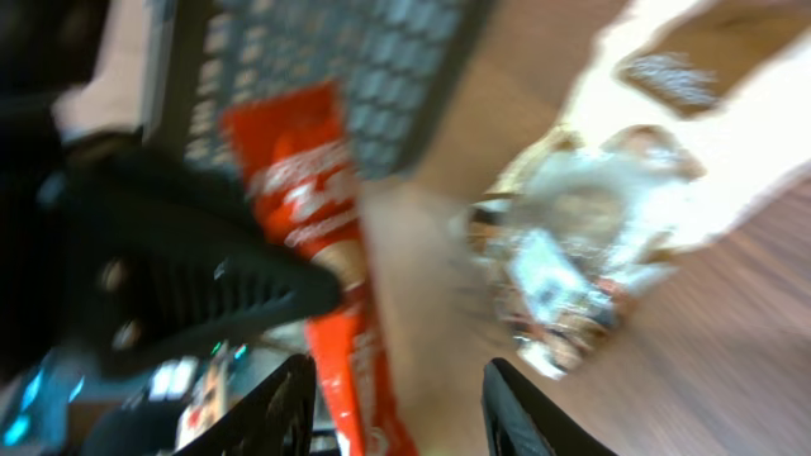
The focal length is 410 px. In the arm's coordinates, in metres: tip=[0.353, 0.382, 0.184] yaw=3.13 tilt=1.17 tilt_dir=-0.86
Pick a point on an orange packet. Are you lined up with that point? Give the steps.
Orange packet: at (285, 131)
Going straight down, the gripper lands at: (743, 374)
Offset right in the image ≈ -0.014 m
Offset up in the image ≈ 0.063 m
Image right, in the arm's axes = (cos(yaw), sin(yaw)) = (cos(3.13), sin(3.13)) = (-1.000, 0.012)
Image up, in the arm's axes = (-sin(yaw), cos(yaw)) = (-0.012, -1.000)
Move = offset right · image right + offset up · image up = -0.014 · (-1.000, 0.012) + 0.063 · (-0.012, -1.000) = (0.013, -0.063) m
Target = tip + move = (0.353, 0.382) + (0.013, -0.063) = (0.366, 0.319) m
Length of the move = √(0.013² + (-0.063)²) = 0.064 m
Lined up (within 0.02 m)? 0.064 ≥ 0.02, so no
